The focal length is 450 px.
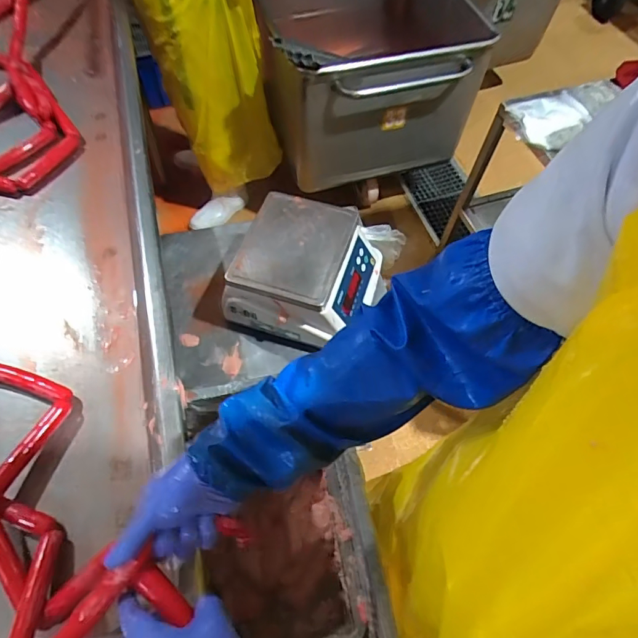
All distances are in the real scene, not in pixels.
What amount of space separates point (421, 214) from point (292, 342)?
4.302 ft

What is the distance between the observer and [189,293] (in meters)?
0.896

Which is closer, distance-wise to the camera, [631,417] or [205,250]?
[631,417]

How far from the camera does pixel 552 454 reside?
245 mm

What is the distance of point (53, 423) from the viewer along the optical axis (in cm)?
58.2

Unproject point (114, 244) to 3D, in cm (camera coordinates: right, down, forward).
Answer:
(-33.8, -12.4, 74.5)

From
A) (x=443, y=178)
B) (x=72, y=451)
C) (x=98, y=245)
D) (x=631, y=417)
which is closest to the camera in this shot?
(x=631, y=417)

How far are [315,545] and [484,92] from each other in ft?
7.831

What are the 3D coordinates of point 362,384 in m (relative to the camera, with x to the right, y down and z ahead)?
(0.040, 0.061, 0.417)

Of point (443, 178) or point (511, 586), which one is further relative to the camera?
point (443, 178)

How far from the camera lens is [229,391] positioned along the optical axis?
0.702m

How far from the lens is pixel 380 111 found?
4.628ft

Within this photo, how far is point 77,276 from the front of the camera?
714 millimetres

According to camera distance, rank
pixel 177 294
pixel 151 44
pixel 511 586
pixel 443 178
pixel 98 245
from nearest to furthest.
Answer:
pixel 511 586 → pixel 98 245 → pixel 177 294 → pixel 151 44 → pixel 443 178

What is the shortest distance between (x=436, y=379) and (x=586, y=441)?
0.180 metres

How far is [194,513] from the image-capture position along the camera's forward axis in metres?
0.425

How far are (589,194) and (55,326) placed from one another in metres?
0.696

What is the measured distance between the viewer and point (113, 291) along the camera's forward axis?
701 mm

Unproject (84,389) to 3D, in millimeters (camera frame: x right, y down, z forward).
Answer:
(-326, 98, 627)

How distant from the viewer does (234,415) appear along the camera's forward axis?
0.434 m

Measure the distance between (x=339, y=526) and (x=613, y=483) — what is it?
22.90 inches

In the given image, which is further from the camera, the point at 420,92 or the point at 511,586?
the point at 420,92

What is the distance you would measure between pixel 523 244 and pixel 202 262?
745mm
